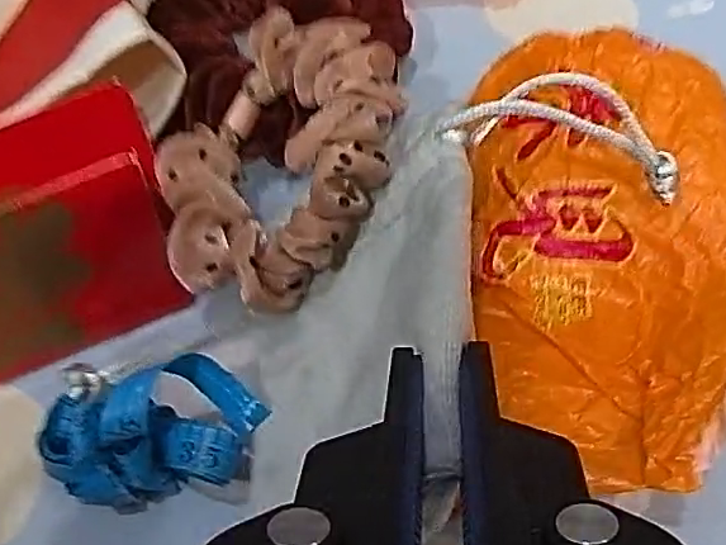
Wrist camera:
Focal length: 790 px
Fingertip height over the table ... 1.8 inches
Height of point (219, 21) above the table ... 1.4 inches
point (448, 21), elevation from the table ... 0.0 inches
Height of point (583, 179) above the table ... 1.0 inches
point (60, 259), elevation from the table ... 1.3 inches
